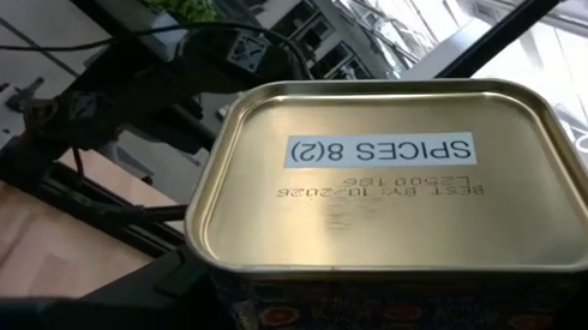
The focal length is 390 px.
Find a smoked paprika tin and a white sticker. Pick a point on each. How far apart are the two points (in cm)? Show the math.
Smoked paprika tin: pixel (400, 227), depth ≈ 6.7 cm
White sticker: pixel (445, 148), depth ≈ 7.6 cm
Difference in the image plane ≈ 1.7 cm
Depth difference = 7.6 - 6.7 = 0.9 cm
Distance = √(difference in the image plane² + depth difference²) = √(1.7² + 0.9²) = 1.9 cm
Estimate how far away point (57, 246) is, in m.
0.524
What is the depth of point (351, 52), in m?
5.065
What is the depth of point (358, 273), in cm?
6.2
